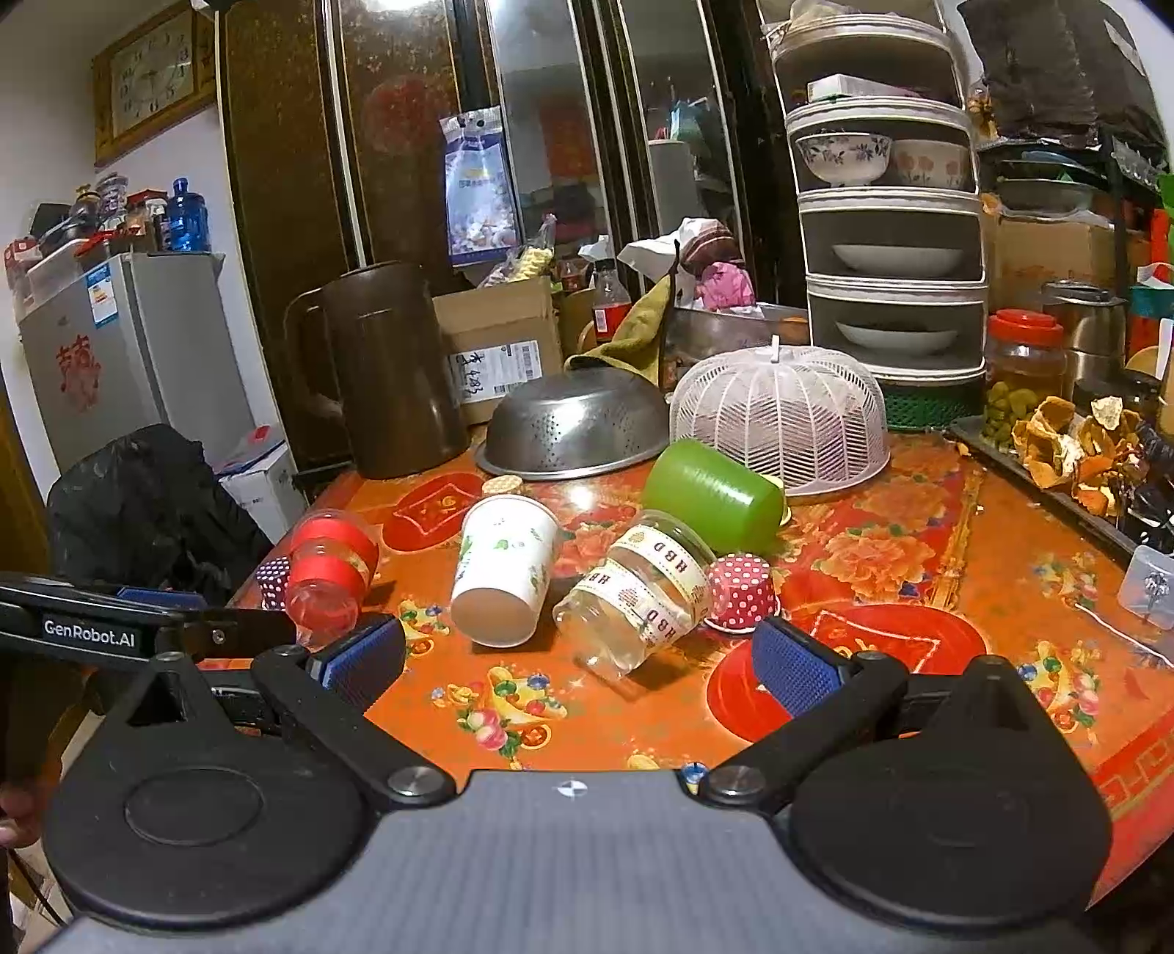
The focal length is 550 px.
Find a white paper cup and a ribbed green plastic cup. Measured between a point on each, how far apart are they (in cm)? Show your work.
White paper cup: at (507, 534), depth ≈ 32.4 cm
Ribbed green plastic cup: at (727, 505), depth ≈ 33.9 cm
Gap in the image plane ≈ 13.8 cm
Depth gap = 33.9 - 32.4 = 1.5 cm
Total distance = √(gap in the image plane² + depth gap²) = √(13.8² + 1.5²) = 13.9 cm
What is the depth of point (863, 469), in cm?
41.8
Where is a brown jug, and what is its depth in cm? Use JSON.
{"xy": [397, 409], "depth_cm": 61.4}
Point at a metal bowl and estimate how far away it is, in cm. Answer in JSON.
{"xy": [585, 422], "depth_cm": 56.0}
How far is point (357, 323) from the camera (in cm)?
57.5
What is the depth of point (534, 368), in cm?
74.8
